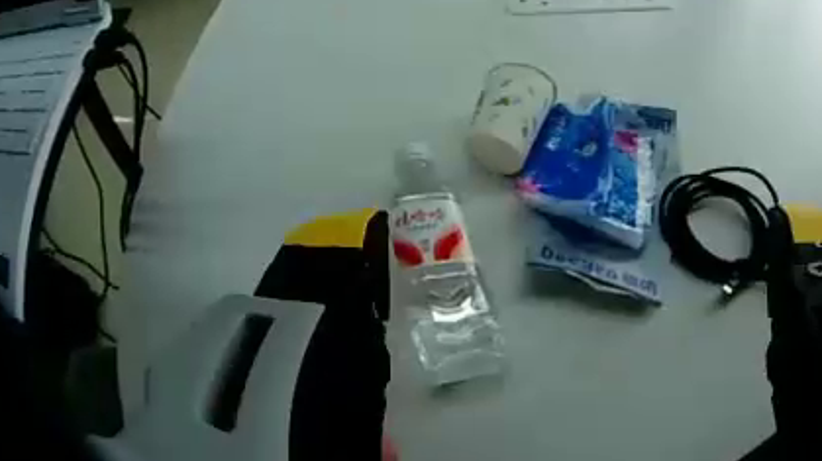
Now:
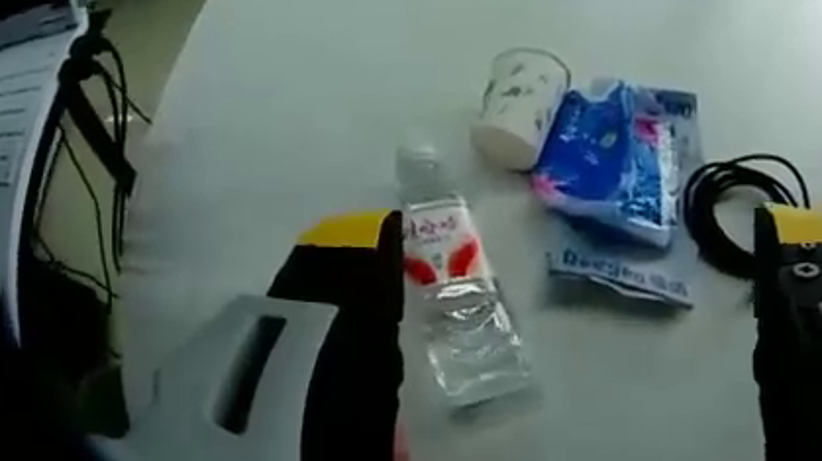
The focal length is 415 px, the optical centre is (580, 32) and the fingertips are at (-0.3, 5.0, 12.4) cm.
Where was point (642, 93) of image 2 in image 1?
[624, 108]
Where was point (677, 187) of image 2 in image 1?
[653, 195]
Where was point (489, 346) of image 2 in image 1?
[468, 325]
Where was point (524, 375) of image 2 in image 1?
[500, 356]
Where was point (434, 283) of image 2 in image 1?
[420, 264]
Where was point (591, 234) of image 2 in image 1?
[568, 233]
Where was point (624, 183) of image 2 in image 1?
[601, 187]
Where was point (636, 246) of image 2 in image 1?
[610, 245]
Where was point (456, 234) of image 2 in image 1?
[443, 223]
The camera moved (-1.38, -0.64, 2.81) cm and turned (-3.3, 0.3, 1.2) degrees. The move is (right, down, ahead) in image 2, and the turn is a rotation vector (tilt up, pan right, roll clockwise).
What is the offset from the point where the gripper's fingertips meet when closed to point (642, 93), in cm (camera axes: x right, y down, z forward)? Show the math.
In image 1: (624, 108)
Lens distortion: small
Without the rotation = (624, 108) rotated by (3.3, -0.3, -1.2) degrees = (623, 83)
Shift in x = 623 − 642 = -19 px
Pixels from centre = 623 − 580 = 43 px
Depth = (focal length × move right − pixels from centre × move ahead) / shift = (415 × (-1.38) − 43 × 2.81) / (-19) = (-572.7 − 120.83) / (-19) = -693.53 / (-19) = 36.5 cm
Right of the camera ≈ 5.6 cm
Down from the camera ≈ 5.4 cm
Offset = (right, down, depth) − fingertips = (5.6, 5.4, 36.5) − (-0.3, 5.0, 12.4) = (5.9, 0.4, 24.1) cm
Would closing now pinch that exact spot? no
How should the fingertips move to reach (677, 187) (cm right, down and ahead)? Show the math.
In image 1: (653, 195)
Lens distortion: small
Without the rotation = (653, 195) rotated by (3.3, -0.3, -1.2) degrees = (652, 166)
Shift in x = 652 − 677 = -25 px
Pixels from centre = 652 − 580 = 72 px
Depth = (focal length × move right − pixels from centre × move ahead) / shift = (415 × (-1.38) − 72 × 2.81) / (-25) = (-572.7 − 202.32) / (-25) = -775.02 / (-25) = 31.0 cm
Right of the camera ≈ 7.8 cm
Down from the camera ≈ 12.4 cm
Offset = (right, down, depth) − fingertips = (7.8, 12.4, 31.0) − (-0.3, 5.0, 12.4) = (8.1, 7.4, 18.6) cm
Would closing now pinch that exact spot? no
